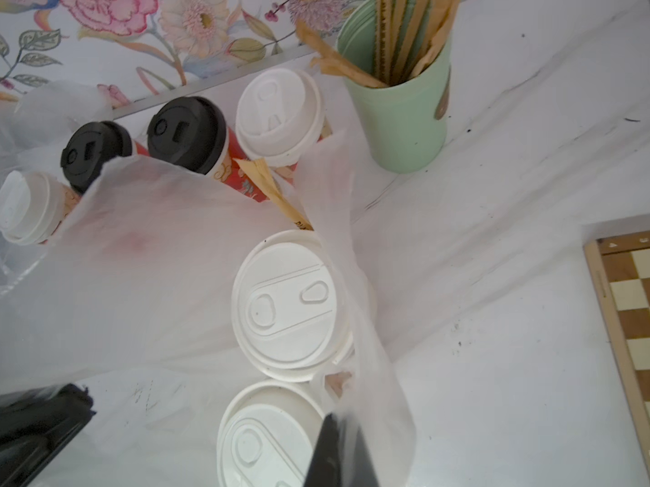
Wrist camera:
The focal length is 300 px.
Does the white-lidded cup near (36,201) surpass 2.1 in in width?

yes

